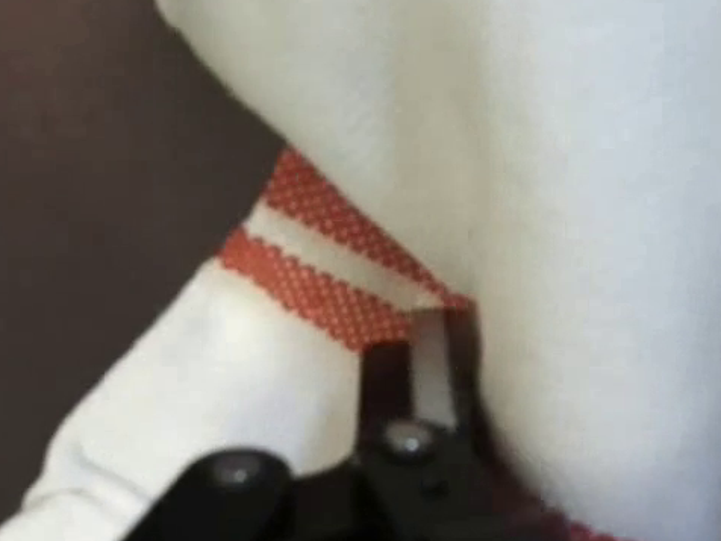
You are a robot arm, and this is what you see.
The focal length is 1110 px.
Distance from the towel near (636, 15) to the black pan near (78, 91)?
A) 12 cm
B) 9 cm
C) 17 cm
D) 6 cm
B
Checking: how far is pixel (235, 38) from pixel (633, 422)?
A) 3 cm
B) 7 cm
B
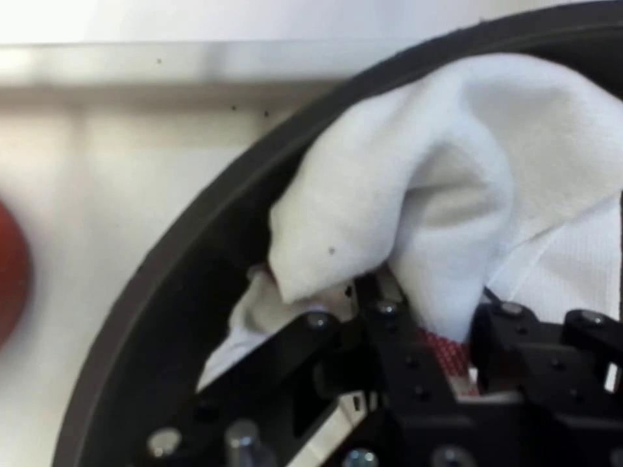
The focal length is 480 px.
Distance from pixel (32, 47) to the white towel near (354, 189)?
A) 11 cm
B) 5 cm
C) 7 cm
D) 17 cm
A
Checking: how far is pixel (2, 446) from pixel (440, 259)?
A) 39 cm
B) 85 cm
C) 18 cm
C
